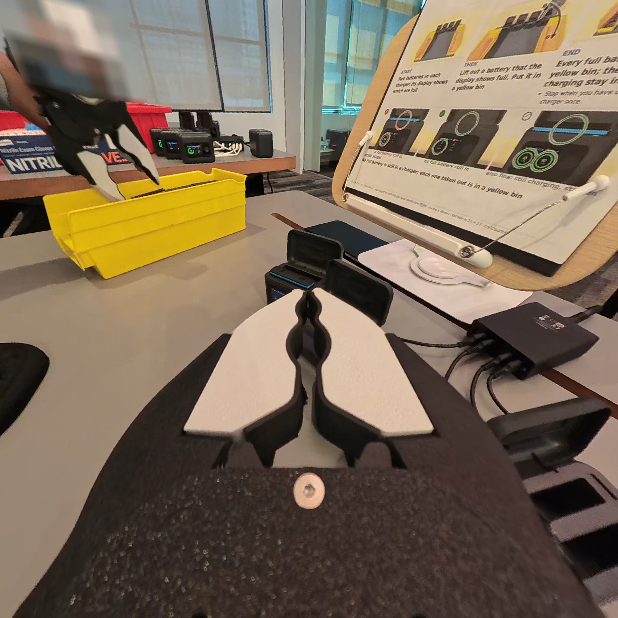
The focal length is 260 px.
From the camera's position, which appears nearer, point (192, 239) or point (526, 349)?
point (526, 349)

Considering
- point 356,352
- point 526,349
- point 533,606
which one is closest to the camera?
point 533,606

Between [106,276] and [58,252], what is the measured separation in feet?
0.53

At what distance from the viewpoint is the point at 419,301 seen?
14.22 inches

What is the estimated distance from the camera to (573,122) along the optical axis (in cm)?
20.1

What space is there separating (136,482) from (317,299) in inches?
3.30

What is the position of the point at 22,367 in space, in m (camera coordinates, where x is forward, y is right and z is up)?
(0.237, -0.262, -0.054)

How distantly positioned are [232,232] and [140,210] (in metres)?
0.18

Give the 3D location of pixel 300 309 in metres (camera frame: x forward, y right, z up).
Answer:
(0.113, -0.004, 0.000)

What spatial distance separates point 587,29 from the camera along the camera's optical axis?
0.651 feet

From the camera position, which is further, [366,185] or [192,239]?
[192,239]

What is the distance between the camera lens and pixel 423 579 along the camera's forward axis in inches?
1.56

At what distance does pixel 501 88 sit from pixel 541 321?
236 mm

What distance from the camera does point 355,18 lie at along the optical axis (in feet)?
12.24

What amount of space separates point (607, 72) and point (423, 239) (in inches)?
6.39

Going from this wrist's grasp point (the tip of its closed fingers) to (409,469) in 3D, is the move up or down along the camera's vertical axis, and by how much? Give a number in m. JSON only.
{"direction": "down", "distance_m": 0.043}

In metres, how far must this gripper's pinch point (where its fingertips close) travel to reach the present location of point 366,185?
0.28

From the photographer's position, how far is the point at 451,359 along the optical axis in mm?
276

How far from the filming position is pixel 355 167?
37.7 cm

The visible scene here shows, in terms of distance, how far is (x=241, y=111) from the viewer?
11.760 ft

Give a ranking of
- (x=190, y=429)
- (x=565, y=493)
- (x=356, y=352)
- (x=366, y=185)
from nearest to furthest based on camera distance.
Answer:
1. (x=190, y=429)
2. (x=356, y=352)
3. (x=565, y=493)
4. (x=366, y=185)

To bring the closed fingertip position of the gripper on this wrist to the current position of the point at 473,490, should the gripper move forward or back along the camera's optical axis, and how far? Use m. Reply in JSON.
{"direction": "back", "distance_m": 0.091}

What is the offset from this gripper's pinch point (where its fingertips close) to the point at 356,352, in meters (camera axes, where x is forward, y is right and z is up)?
(-0.057, 0.016, -0.023)

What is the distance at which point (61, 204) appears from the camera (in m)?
0.38

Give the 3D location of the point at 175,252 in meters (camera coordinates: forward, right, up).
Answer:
(0.449, -0.231, 0.098)

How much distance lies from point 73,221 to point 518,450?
48.8cm

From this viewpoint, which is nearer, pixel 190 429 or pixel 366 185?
pixel 190 429
